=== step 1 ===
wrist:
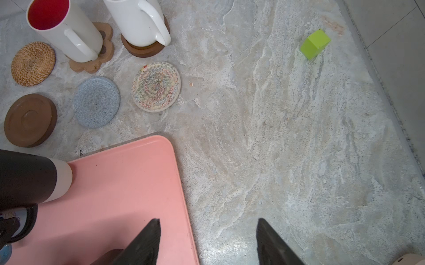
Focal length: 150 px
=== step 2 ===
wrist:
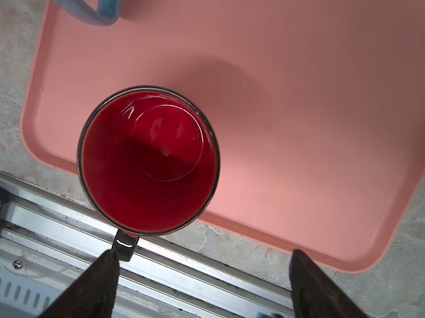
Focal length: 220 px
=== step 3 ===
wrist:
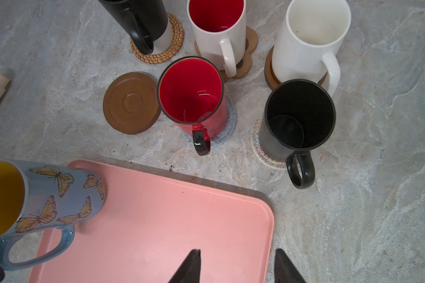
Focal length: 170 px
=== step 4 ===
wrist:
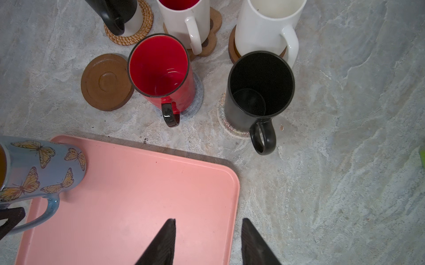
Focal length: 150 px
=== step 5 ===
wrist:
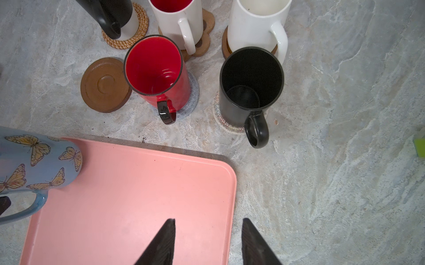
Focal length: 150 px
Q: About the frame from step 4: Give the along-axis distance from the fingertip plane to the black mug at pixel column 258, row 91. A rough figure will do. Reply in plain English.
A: Moving straight along its axis, the tool tip reaches the level of the black mug at pixel column 258, row 91 after 22 cm.
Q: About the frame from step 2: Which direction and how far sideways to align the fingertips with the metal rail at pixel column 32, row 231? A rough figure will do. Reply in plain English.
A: Compared with the fingertips, the metal rail at pixel column 32, row 231 sits off to the side by 18 cm to the left.
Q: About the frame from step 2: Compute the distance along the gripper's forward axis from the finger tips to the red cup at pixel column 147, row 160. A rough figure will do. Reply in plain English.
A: The forward distance from the fingertips along the approach axis to the red cup at pixel column 147, row 160 is 12 cm.
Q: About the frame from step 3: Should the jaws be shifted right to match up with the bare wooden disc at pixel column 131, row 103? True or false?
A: false
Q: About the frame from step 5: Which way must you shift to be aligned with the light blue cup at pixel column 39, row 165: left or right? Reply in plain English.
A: To reach the light blue cup at pixel column 39, row 165, the hand has to go left.
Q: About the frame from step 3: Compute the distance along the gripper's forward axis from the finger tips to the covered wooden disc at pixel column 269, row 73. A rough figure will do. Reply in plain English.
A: The approach depth from the fingertips to the covered wooden disc at pixel column 269, row 73 is about 28 cm.
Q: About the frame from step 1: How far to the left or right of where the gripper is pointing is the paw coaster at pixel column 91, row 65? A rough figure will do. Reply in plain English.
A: Seen from the wrist camera, the paw coaster at pixel column 91, row 65 is offset from the fingertips by 25 cm to the left.
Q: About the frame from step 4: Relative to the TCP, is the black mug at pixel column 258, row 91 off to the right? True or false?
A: true
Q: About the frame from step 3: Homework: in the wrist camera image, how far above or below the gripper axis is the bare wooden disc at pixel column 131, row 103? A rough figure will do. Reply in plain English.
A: The up/down offset of the bare wooden disc at pixel column 131, row 103 from the tool axis, in the gripper frame, is 4 cm up.
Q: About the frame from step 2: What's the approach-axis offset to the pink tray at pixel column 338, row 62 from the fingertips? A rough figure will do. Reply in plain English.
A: Projected onto the approach axis, the distance from the fingertips to the pink tray at pixel column 338, row 62 comes to 15 cm.
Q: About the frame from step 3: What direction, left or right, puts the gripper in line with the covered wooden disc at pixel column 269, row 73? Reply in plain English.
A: Relative to the end effector, the covered wooden disc at pixel column 269, row 73 falls on the right.
